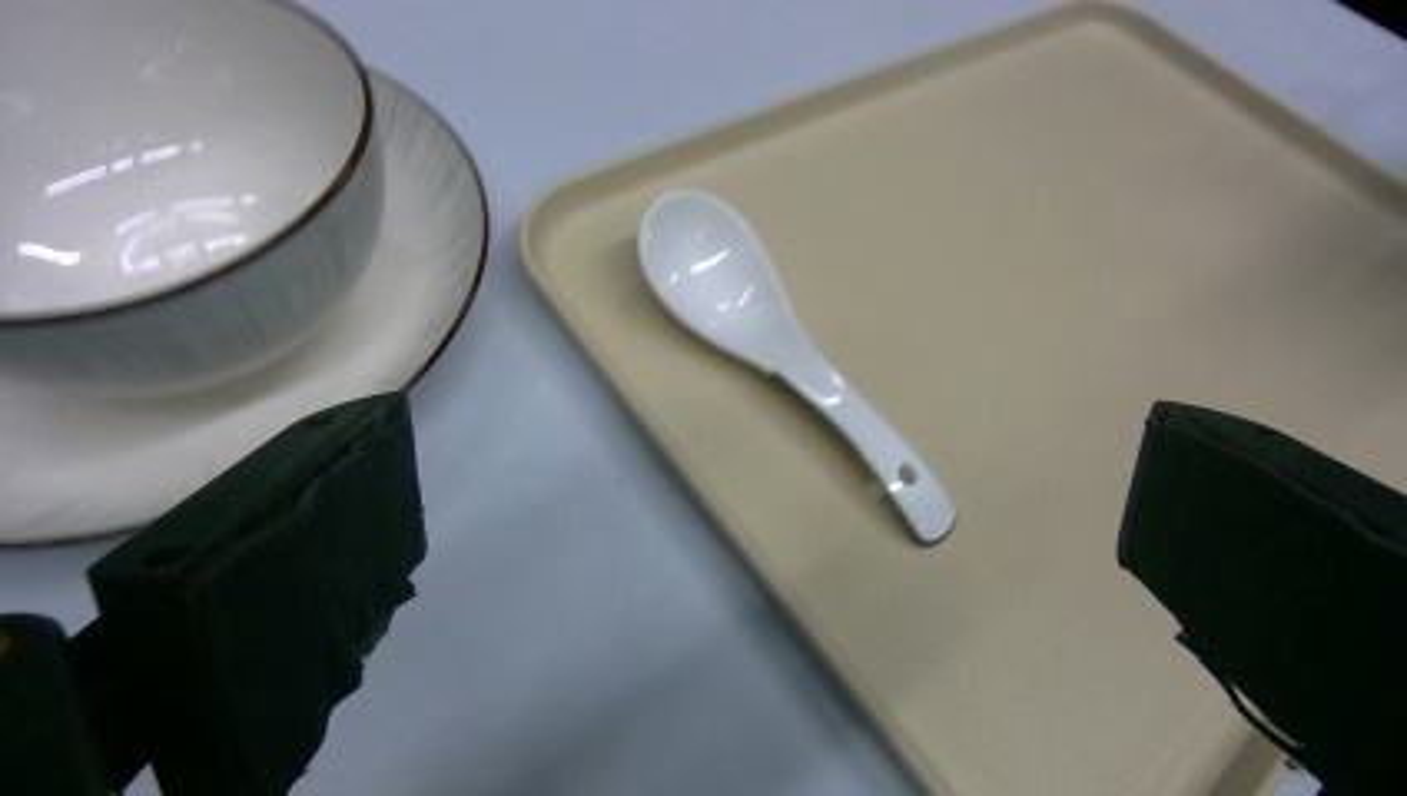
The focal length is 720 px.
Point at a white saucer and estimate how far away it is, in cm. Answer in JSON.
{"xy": [416, 313], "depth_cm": 20.8}
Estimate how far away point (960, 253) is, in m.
0.280
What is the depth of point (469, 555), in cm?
19.0
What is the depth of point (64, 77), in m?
0.184
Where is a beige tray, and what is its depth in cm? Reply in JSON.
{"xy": [1063, 333], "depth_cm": 26.7}
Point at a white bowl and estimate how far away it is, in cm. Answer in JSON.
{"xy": [150, 184], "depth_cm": 19.4}
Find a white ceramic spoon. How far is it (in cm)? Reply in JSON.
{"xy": [781, 343], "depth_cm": 23.3}
